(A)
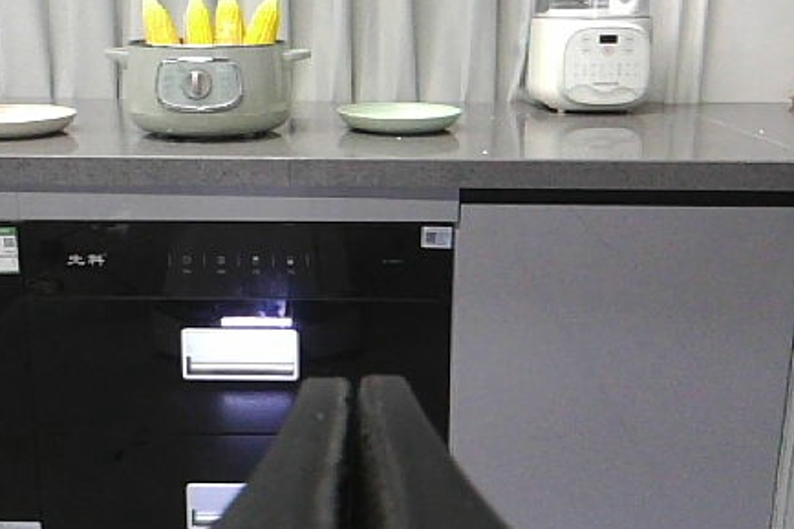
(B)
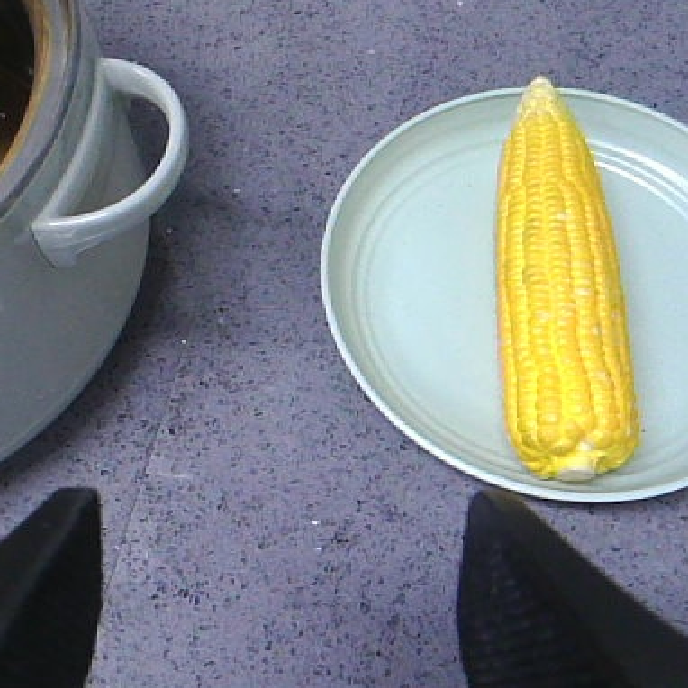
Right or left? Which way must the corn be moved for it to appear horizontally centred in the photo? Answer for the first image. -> right
